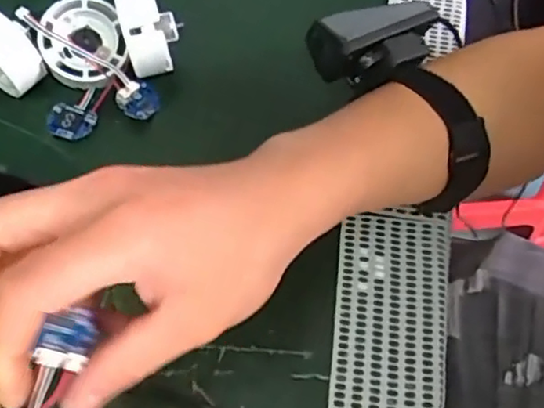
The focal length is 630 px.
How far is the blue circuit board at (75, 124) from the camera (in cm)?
39.7
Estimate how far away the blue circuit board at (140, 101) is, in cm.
39.8
